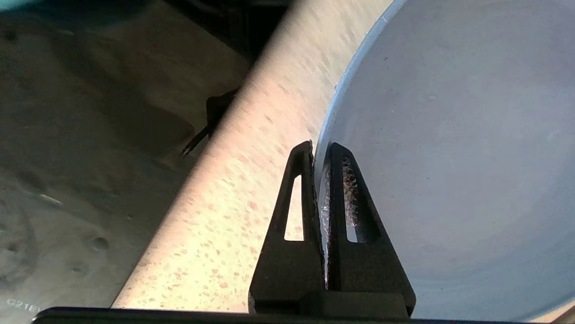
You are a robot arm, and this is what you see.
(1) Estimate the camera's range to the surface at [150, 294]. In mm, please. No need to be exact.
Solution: 167 mm
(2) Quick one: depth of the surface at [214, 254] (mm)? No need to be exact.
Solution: 164 mm
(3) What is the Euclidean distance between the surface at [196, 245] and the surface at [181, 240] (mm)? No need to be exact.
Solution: 9 mm
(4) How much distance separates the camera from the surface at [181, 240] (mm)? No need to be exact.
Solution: 159 mm
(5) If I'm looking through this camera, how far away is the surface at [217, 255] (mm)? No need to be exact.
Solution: 165 mm
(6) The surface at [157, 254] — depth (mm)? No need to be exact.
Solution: 160 mm
